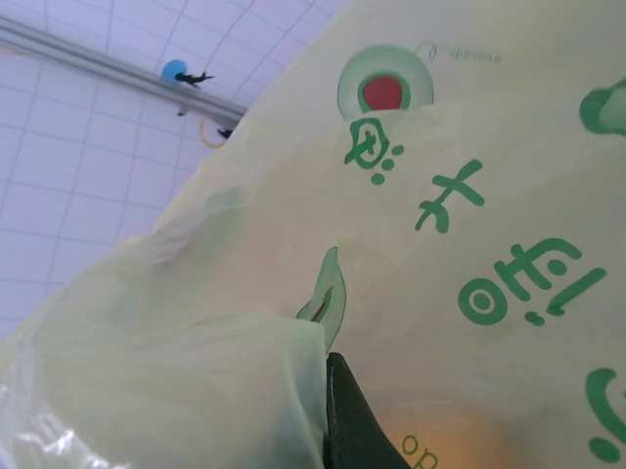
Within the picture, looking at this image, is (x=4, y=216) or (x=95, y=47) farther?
(x=95, y=47)

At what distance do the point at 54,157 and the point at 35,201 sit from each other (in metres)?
0.08

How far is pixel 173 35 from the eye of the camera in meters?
0.64

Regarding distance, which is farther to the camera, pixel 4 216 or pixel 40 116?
pixel 40 116

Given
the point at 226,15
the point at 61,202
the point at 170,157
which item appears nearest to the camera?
the point at 226,15

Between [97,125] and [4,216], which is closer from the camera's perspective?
[4,216]

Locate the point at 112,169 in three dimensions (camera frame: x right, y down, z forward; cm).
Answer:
(-37.5, -12.1, 69.9)

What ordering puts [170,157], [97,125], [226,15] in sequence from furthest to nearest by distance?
1. [170,157]
2. [97,125]
3. [226,15]

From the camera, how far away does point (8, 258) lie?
59.3 cm

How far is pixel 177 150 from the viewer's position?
0.77m

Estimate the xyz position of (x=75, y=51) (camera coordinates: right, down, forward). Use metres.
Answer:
(-0.429, -0.327, 0.673)

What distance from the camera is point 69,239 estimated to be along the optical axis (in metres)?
0.64

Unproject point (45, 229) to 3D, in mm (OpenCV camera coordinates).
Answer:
(-449, -10, 627)

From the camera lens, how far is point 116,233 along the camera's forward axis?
2.250 ft

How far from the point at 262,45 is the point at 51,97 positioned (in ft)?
1.25

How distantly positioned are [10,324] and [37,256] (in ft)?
0.36

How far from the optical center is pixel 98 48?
0.68 m

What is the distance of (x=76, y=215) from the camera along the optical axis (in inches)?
25.79

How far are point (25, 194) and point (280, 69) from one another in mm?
483

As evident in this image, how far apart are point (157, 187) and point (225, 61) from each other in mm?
269

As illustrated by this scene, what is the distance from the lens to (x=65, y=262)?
0.63 meters

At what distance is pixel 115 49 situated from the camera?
68.3 centimetres

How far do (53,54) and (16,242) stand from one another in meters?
0.33
